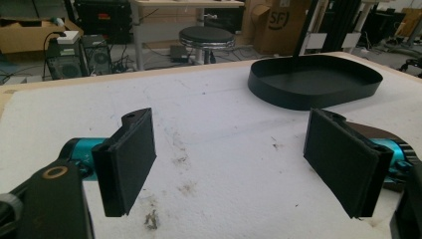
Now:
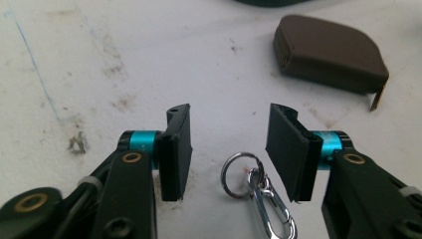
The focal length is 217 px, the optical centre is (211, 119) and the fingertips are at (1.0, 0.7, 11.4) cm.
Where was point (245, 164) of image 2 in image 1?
out of view
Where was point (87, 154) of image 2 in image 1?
[158, 230]
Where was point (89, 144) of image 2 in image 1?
[160, 221]
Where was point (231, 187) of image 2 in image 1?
out of view
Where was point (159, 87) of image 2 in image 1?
[215, 176]
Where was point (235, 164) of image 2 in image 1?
out of view
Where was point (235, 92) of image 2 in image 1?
[278, 184]
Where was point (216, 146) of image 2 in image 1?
[263, 235]
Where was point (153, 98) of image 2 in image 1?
[210, 185]
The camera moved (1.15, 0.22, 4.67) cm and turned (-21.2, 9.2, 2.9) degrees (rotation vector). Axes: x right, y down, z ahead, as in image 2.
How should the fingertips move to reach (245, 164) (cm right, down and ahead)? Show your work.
Match in image 1: out of view, so can't triangulate
Estimated depth: about 15.5 cm
Right of the camera = (x - centre x) * depth / focal length = (245 - 211) * 15.5 / 217 = 2.4 cm
Down from the camera = (y - centre y) * depth / focal length = (164 - 119) * 15.5 / 217 = 3.2 cm
Offset = (right, down, depth) - fingertips = (2.4, 3.2, 15.5) - (1.0, 0.7, 11.4) = (1.4, 2.5, 4.1) cm
Between the fingers? no
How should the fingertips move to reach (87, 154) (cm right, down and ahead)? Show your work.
Match in image 1: (158, 230)
Lens distortion: small
With the camera's turn undone = (158, 230) rotated by (21.2, -9.2, -2.9) degrees = (131, 147)
Parallax in x = 131 - 87 = 44 px
Pixels from centre = 131 - 211 = -80 px
Depth = (focal length * move right - pixels from centre * move ahead) / parallax = (217 * 1.15 - (-80) * 4.67) / 44 = (249.55 - (-373.6)) / 44 = 623.15 / 44 = 14.2 cm
Right of the camera = (x - centre x) * depth / focal length = (87 - 211) * 14.2 / 217 = -8.1 cm
Down from the camera = (y - centre y) * depth / focal length = (154 - 119) * 14.2 / 217 = 2.3 cm
Offset = (right, down, depth) - fingertips = (-8.1, 2.3, 14.2) - (1.0, 0.7, 11.4) = (-9.1, 1.6, 2.8) cm
Between the fingers? no
